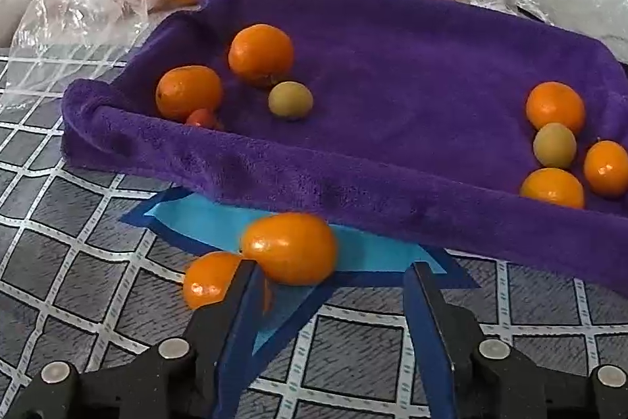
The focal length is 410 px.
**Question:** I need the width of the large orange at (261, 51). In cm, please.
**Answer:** It measures about 4.1 cm.

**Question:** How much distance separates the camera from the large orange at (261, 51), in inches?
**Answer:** The large orange at (261, 51) sits about 9.5 in away.

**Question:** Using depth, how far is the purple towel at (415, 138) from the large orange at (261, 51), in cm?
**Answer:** Around 10.7 cm, point to point.

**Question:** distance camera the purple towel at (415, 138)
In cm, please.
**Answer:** It's about 23.2 cm away.

